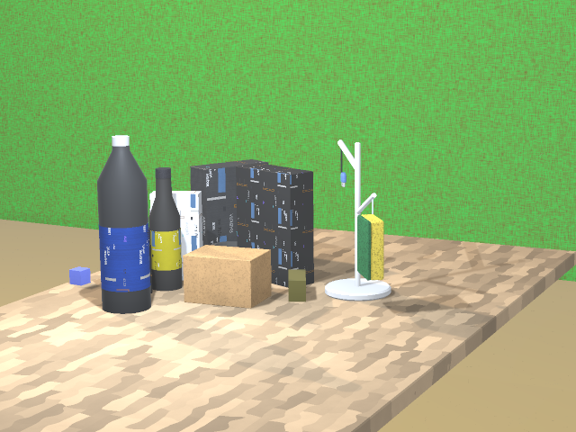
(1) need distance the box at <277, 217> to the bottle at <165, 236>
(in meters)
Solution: Approximately 0.22 meters
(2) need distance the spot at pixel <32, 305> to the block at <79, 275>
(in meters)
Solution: Approximately 0.16 meters
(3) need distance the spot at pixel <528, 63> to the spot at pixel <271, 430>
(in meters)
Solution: Approximately 3.83 meters
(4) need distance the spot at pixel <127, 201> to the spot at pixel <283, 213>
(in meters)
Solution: Approximately 0.33 meters
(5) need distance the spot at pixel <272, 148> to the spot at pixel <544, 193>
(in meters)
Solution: Approximately 1.34 meters
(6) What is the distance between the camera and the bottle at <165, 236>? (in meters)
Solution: Approximately 2.31 meters
